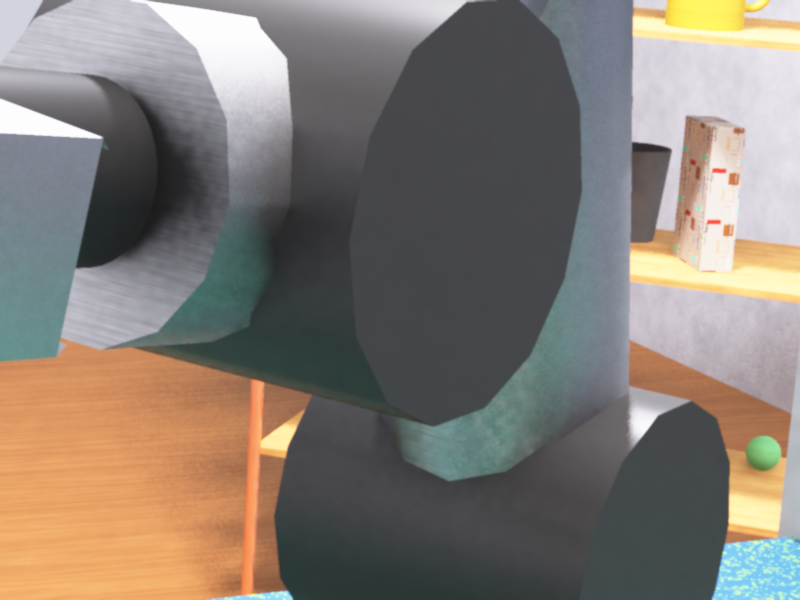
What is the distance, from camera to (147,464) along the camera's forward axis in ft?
10.30

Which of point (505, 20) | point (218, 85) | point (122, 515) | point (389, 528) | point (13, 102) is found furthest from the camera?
point (122, 515)

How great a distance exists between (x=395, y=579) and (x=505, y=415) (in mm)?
66

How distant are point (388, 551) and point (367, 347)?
0.583 ft

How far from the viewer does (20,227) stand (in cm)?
33.9

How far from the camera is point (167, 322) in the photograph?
0.42 metres

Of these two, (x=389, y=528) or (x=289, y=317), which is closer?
(x=289, y=317)

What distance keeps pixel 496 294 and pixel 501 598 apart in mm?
136

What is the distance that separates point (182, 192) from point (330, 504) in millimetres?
212

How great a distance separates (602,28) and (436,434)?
0.431 feet

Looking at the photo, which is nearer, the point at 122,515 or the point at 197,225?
the point at 197,225

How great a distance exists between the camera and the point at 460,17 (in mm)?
439

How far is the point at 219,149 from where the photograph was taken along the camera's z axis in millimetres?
412

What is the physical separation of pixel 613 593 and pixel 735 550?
36.6 centimetres

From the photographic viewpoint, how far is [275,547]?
2817mm

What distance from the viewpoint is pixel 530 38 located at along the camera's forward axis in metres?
0.47

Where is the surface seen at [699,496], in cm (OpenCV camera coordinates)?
(9.5, 6.2, 62.0)

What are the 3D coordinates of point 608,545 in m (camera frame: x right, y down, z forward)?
(0.061, 0.072, 0.571)

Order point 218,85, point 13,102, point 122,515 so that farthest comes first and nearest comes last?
1. point 122,515
2. point 218,85
3. point 13,102

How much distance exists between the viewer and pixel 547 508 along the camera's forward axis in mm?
571

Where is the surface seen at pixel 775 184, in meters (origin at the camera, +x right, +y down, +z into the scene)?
(0.706, -0.217, 3.669)

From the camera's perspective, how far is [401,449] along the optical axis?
0.60m

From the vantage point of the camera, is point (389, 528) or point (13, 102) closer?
point (13, 102)
